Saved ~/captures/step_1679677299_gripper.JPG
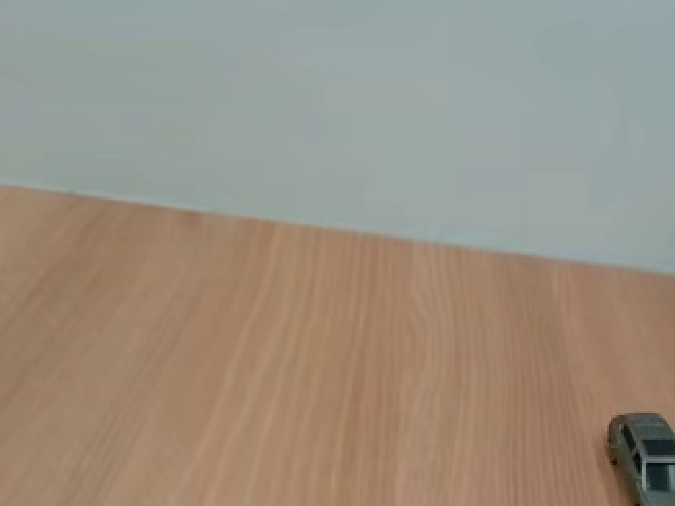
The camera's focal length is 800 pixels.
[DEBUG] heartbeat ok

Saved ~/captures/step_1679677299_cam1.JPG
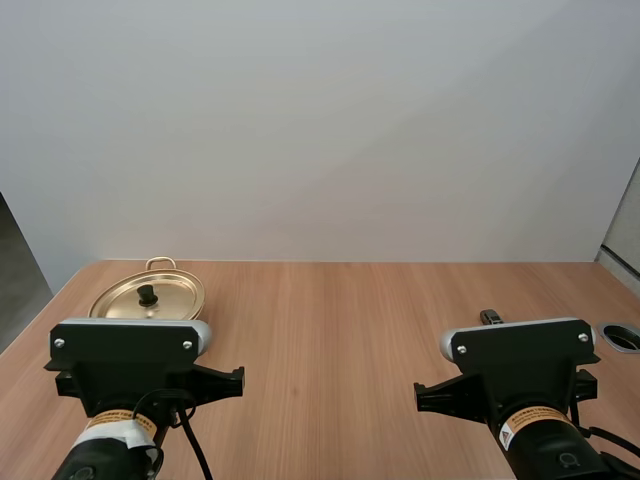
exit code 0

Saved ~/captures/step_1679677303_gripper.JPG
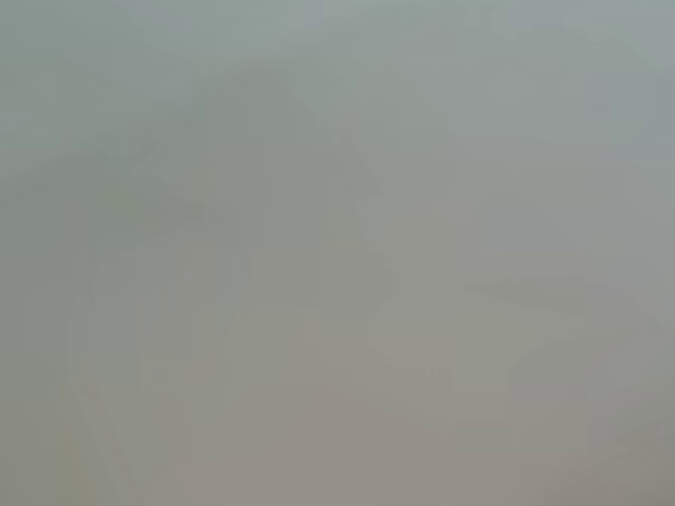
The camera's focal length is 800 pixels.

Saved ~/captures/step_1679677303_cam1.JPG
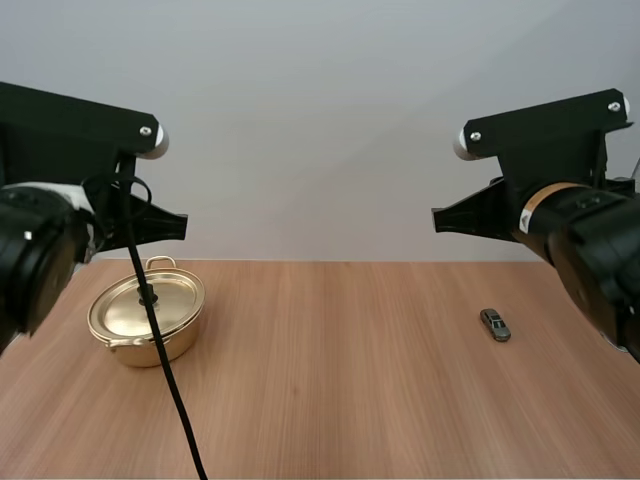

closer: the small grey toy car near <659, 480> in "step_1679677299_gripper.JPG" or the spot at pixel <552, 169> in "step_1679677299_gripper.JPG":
the small grey toy car near <659, 480> in "step_1679677299_gripper.JPG"
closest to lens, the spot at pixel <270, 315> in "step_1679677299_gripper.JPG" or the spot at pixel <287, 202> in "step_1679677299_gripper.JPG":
the spot at pixel <270, 315> in "step_1679677299_gripper.JPG"
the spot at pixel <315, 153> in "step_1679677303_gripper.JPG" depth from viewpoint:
39.1cm
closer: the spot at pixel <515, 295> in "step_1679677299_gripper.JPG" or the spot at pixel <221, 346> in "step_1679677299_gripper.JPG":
the spot at pixel <221, 346> in "step_1679677299_gripper.JPG"
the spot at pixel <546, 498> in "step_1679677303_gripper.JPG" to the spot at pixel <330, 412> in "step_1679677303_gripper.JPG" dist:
15.1cm
